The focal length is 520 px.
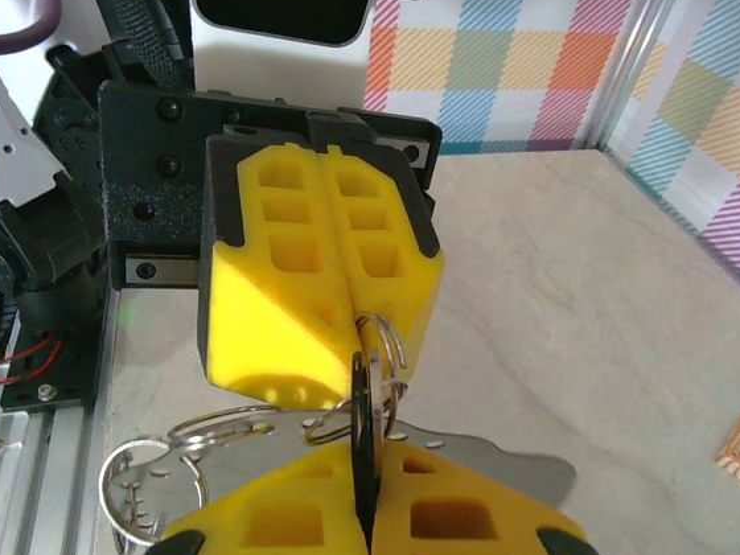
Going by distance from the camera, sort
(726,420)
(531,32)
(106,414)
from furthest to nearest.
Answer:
1. (531,32)
2. (726,420)
3. (106,414)

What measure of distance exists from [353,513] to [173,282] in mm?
114

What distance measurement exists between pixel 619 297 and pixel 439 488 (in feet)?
1.916

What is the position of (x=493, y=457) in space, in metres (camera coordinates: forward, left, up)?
(0.417, -0.099, -0.145)

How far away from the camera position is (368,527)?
64mm

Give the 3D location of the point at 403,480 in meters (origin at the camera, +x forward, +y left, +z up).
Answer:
(0.076, -0.005, -0.030)

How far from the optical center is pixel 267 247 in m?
0.100

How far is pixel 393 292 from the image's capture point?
106mm

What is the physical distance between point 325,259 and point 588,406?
44.6cm

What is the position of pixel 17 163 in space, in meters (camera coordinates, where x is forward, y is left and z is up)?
(0.348, 0.241, 0.078)

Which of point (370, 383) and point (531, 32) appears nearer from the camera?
point (370, 383)

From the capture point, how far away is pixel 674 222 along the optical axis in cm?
72.1

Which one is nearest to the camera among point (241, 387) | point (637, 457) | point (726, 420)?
point (241, 387)

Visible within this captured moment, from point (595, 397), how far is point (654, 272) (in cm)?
23.1

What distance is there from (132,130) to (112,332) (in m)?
0.400

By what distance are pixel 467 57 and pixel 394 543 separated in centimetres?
77.8

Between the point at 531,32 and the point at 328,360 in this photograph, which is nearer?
the point at 328,360

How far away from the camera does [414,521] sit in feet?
0.232

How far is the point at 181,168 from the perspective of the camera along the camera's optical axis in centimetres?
13.9

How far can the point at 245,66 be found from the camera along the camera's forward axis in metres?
0.146

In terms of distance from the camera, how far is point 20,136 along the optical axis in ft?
1.133

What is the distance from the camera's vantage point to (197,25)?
13.6 centimetres

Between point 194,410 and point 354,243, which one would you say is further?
point 194,410
